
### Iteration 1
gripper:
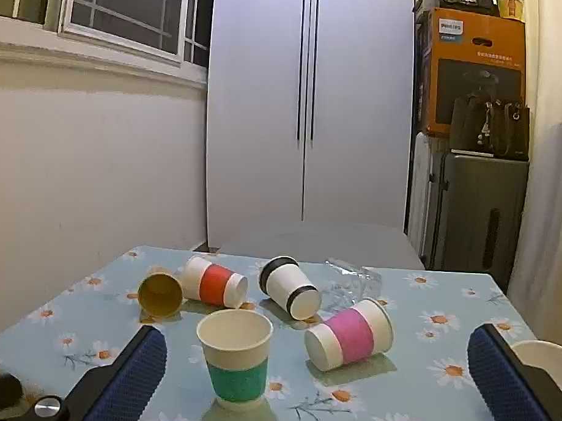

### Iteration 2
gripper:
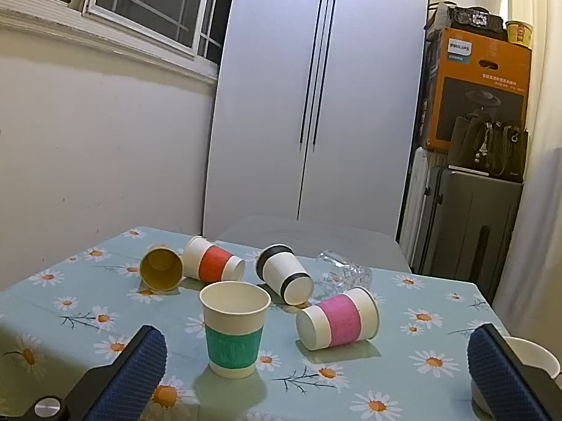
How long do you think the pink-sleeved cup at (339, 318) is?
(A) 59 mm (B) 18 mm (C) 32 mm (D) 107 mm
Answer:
D
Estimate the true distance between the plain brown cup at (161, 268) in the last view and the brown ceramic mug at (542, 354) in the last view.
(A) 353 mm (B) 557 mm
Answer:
B
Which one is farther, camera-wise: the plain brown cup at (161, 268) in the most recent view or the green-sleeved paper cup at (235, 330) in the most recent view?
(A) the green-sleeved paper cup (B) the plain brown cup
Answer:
B
